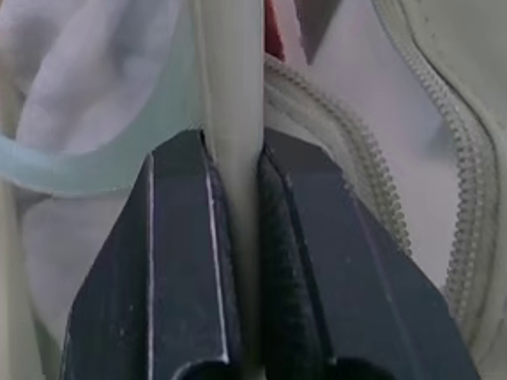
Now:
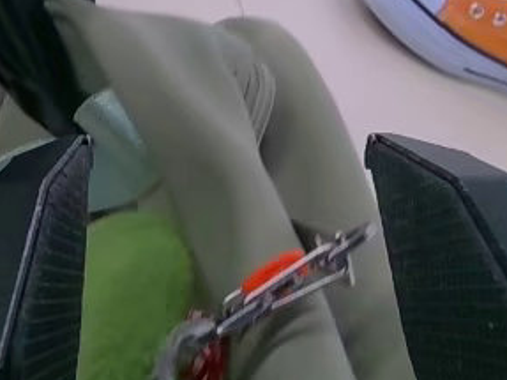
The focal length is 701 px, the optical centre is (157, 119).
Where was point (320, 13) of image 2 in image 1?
out of view
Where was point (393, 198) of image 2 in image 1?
on the gripper
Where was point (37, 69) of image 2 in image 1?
out of view
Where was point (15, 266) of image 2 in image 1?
on the gripper
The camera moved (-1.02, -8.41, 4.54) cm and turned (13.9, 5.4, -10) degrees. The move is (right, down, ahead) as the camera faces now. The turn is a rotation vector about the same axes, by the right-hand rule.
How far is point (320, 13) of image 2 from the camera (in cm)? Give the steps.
Match in image 1: out of view, so can't triangulate
Depth ≈ 51.9 cm
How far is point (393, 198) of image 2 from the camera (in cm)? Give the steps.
Match in image 1: it moves with the camera, so can't triangulate
Depth ≈ 9.7 cm
